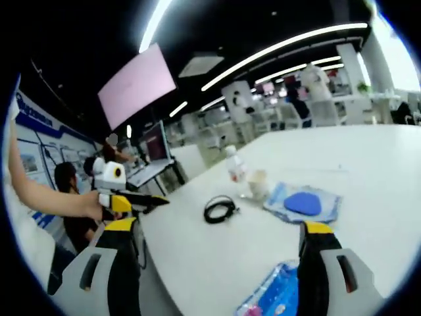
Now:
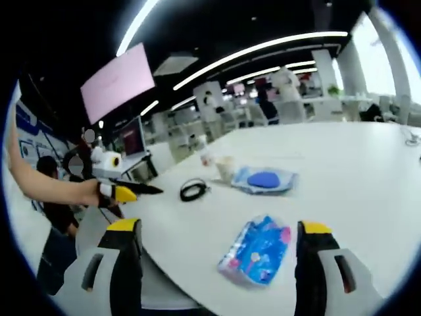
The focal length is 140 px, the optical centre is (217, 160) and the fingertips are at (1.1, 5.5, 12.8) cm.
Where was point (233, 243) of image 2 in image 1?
[258, 286]
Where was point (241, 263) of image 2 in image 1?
[264, 313]
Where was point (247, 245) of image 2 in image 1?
[275, 293]
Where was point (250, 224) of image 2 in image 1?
[282, 267]
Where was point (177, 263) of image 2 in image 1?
[192, 298]
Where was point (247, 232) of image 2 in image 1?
[277, 276]
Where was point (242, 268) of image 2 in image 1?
out of view
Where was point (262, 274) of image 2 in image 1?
out of view
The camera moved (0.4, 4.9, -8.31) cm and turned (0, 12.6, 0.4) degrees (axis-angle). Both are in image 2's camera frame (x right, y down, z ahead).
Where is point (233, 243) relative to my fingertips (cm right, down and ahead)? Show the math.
Match in image 1: (258, 286)
Lens distortion: too large to triangulate
Estimated depth: about 26.3 cm
Right of the camera: about 3.4 cm
Down from the camera: about 17.8 cm
From the fingertips = (right, down, depth) - fingertips = (3.4, 17.8, 26.3) - (1.1, 5.5, 12.8) = (2.3, 12.3, 13.5) cm
Between the fingers? no
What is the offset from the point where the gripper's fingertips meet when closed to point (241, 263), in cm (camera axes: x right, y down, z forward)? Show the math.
Match in image 1: (264, 313)
Lens distortion: too large to triangulate
Estimated depth: about 17.9 cm
Right of the camera: about 3.9 cm
Down from the camera: about 16.5 cm
From the fingertips = (right, down, depth) - fingertips = (3.9, 16.5, 17.9) - (1.1, 5.5, 12.8) = (2.8, 11.0, 5.1) cm
Between the fingers? no
